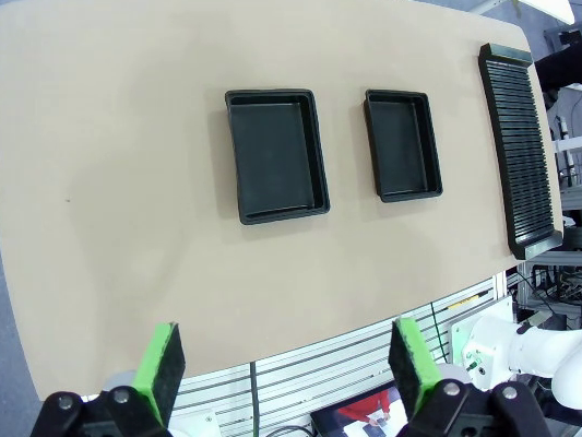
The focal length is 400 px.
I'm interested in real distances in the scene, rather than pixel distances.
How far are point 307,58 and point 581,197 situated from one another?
178.6 centimetres

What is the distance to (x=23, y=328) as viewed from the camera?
44.2cm

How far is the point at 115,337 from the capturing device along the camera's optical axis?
49.2 cm

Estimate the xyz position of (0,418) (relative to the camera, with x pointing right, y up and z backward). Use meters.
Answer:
(-1.127, -0.794, -1.083)

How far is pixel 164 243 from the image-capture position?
52.2cm

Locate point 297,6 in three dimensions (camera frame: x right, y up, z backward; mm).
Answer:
(12, 361, -603)

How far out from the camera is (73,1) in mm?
465

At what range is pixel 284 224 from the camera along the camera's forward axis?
58.8 centimetres

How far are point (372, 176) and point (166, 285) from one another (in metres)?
0.373

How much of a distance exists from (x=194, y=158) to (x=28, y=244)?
265 mm

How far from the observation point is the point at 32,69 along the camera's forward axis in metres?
0.447

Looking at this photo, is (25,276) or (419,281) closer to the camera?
(25,276)

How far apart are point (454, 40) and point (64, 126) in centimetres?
76.5

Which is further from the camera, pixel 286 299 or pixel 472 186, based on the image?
pixel 472 186

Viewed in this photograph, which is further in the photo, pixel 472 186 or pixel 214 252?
pixel 472 186

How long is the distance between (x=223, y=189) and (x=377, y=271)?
291mm

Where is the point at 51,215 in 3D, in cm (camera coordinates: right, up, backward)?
(-32.2, 0.2, -46.3)

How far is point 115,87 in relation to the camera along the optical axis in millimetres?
496

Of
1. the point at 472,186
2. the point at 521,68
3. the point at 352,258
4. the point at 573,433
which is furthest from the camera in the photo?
the point at 573,433

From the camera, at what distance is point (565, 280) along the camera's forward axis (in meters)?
1.878

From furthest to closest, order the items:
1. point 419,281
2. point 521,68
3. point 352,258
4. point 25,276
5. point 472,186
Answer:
point 521,68
point 472,186
point 419,281
point 352,258
point 25,276

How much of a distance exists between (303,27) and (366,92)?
0.153m

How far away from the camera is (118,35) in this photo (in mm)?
495
